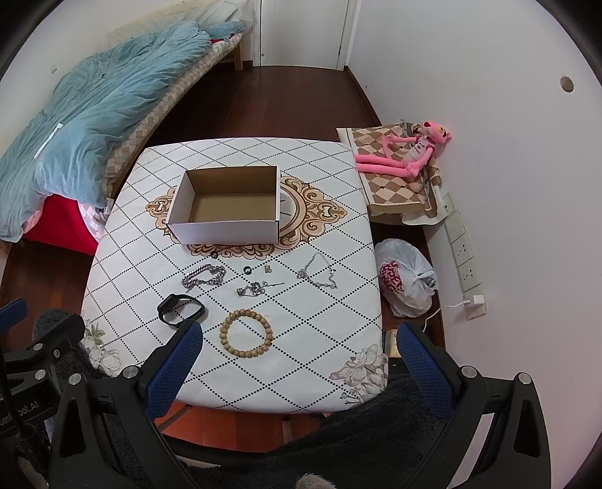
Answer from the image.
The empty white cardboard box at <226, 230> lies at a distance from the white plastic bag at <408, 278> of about 576 mm.
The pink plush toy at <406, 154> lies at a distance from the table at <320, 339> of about 783 mm.
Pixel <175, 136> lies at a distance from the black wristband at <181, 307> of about 1325 mm.
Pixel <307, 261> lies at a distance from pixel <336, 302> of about 84 mm.
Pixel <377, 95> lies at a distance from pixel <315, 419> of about 1806 mm.
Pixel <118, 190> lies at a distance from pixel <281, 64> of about 2196 mm.
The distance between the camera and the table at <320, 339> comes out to 332 mm.
